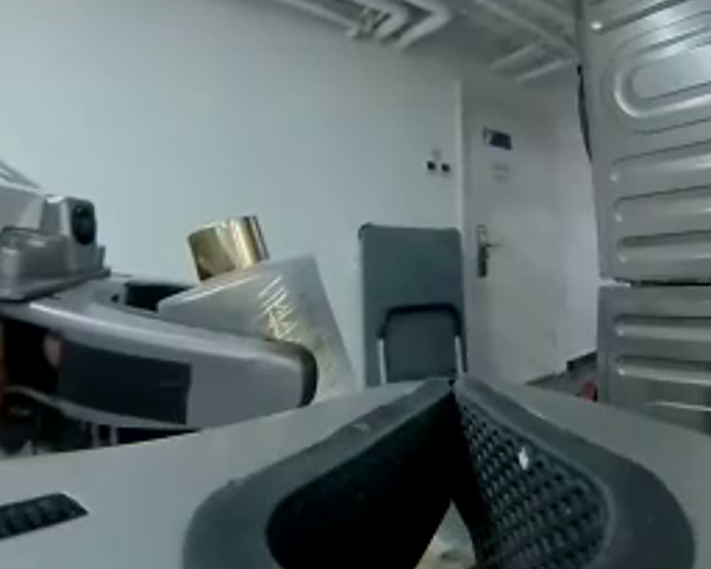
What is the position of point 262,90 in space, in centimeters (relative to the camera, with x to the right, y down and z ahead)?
(-48.6, -92.1, 191.2)

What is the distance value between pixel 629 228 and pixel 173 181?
5.651 feet

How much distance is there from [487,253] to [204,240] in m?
2.650

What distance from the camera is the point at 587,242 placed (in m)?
3.204

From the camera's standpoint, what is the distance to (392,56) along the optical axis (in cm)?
225.9

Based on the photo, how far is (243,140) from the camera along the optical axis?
188.7cm

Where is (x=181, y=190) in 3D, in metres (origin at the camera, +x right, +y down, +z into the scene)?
(-0.761, -0.378, 1.777)

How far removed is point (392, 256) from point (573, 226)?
1.922 m

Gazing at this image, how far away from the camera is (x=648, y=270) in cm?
76.4

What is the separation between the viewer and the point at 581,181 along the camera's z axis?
10.372 ft

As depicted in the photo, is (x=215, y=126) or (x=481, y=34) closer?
(x=215, y=126)

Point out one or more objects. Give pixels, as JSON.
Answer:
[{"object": "bottle", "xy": [259, 301]}]

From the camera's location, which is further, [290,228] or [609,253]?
[290,228]

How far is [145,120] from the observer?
168.2 cm

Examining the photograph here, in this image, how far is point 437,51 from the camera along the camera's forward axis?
7.910ft

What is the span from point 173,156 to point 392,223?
116.2 cm

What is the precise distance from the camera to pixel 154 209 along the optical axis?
68.10 inches

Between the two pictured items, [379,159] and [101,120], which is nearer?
[101,120]
